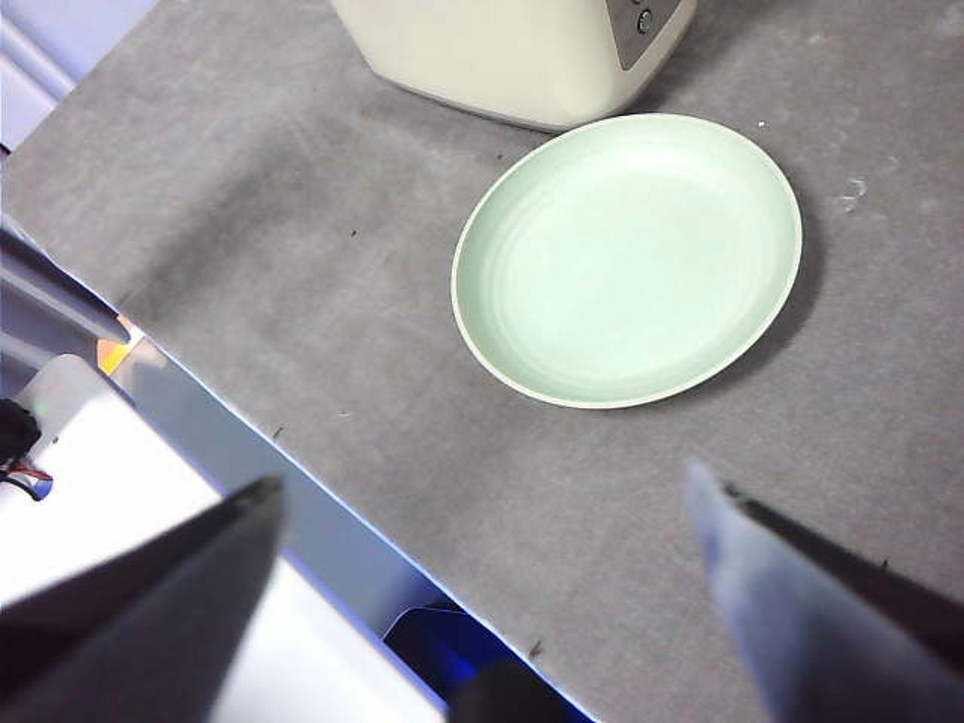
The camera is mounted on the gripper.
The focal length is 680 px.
Sliding the plate at <627, 259> over to the toaster would move it in the image in this vertical direction: up.
Best lateral move for the gripper to line up with the plate at <627, 259>: right.
On the horizontal axis of the image, the toaster is positioned relative to the gripper on the right.
